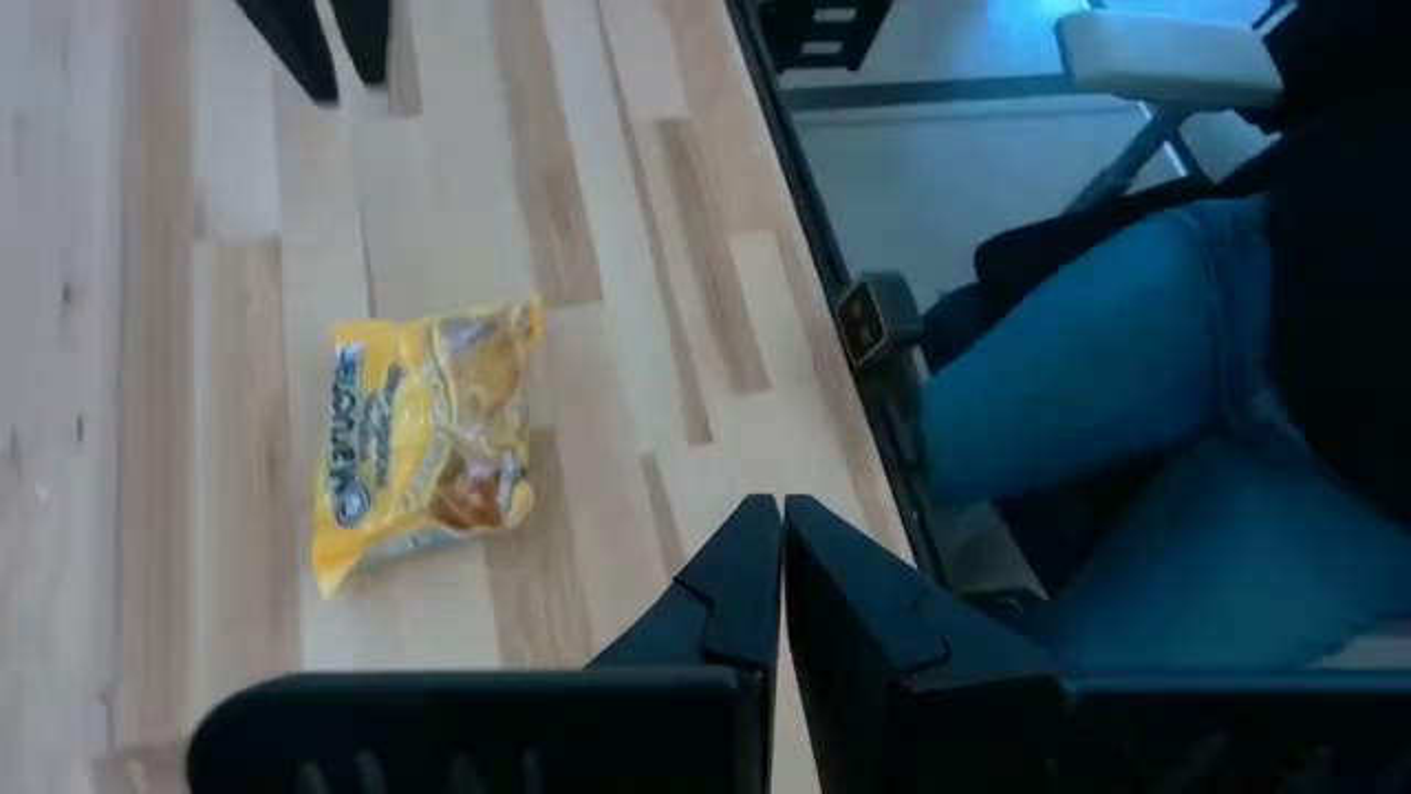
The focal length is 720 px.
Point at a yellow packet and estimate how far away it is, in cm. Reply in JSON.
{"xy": [424, 462], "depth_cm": 33.7}
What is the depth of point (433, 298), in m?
0.413
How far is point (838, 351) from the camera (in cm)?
45.7
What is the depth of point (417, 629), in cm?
34.8
